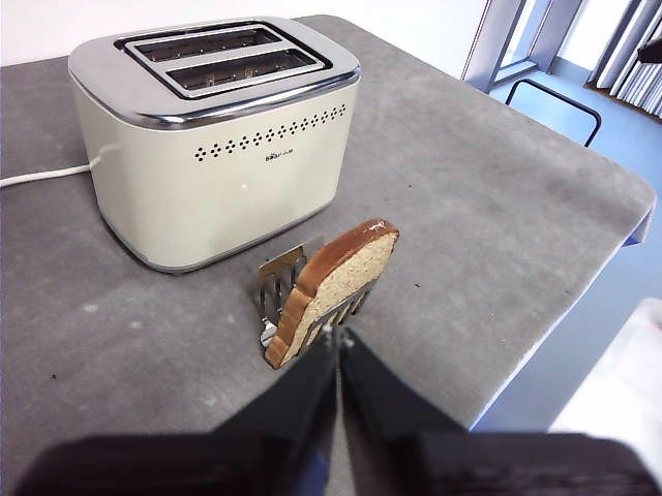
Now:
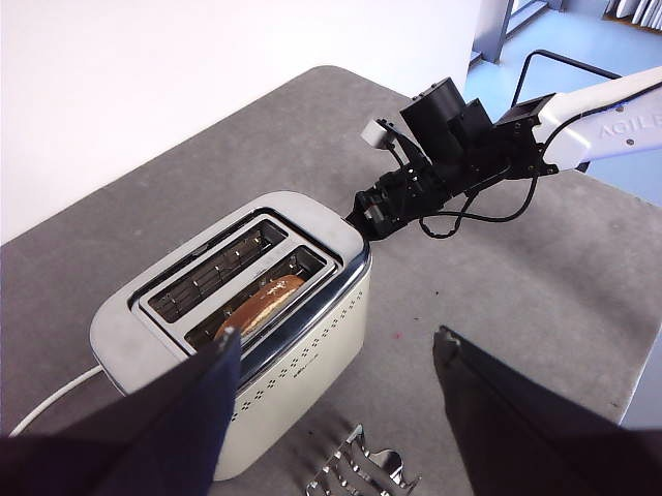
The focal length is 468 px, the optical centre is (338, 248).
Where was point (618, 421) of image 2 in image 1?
[568, 303]
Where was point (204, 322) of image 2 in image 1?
[186, 72]
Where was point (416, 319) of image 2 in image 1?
[386, 200]
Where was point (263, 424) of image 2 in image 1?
[225, 202]
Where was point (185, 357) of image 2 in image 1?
[163, 84]
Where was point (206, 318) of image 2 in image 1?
[189, 70]
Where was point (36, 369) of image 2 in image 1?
out of view
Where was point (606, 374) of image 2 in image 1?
[561, 269]
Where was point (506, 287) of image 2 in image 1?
[476, 194]
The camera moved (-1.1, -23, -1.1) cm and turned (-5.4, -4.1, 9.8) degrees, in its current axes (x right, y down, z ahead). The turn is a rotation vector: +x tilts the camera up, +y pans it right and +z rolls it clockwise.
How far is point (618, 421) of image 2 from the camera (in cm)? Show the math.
Match in image 1: (568, 303)
Lens distortion: small
Without the rotation = (568, 303) rotated by (5.4, 4.1, -9.8) degrees = (613, 216)
Parallax in y = 216 - 421 = -205 px
Pixels from centre = 216 - 248 = -32 px
Depth = (focal length · move down - pixels from centre · move ahead) / parallax = (468 · (-23) - (-32) · (-1.1)) / (-205) = (-10764 - 35.2) / (-205) = -10799.2 / (-205) = 52.7 cm
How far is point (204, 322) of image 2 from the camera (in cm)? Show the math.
Match in image 1: (186, 72)
Lens distortion: small
Without the rotation = (186, 72) rotated by (5.4, 4.1, -9.8) degrees = (185, 51)
Parallax in y = 51 - 322 = -271 px
Pixels from centre = 51 - 248 = -197 px
Depth = (focal length · move down - pixels from centre · move ahead) / parallax = (468 · (-23) - (-197) · (-1.1)) / (-271) = (-10764 - 216.7) / (-271) = -10980.7 / (-271) = 40.5 cm
